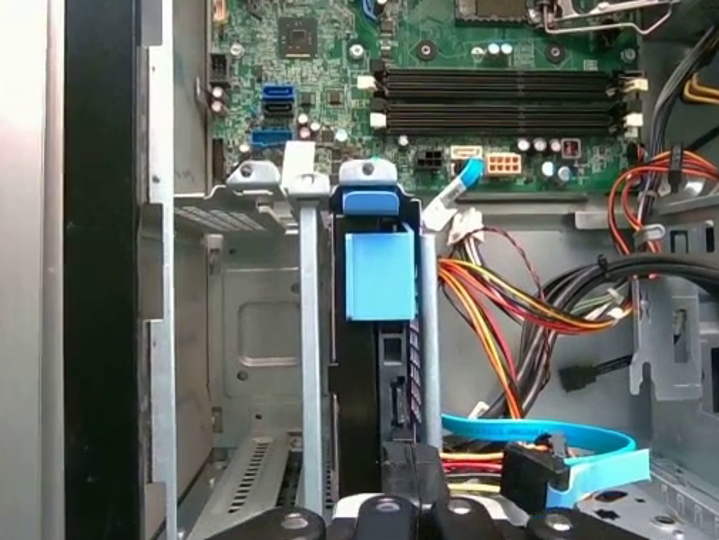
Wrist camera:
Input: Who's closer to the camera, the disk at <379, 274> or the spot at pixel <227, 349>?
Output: disk at <379, 274>
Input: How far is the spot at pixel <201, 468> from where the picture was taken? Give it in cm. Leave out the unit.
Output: 27.2
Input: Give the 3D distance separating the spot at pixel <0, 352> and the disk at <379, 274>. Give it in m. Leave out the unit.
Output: 0.260
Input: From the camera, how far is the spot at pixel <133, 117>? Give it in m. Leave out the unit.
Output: 0.152
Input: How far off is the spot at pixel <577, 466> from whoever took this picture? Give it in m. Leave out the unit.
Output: 0.136
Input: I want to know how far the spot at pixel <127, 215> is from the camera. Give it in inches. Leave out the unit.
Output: 5.9
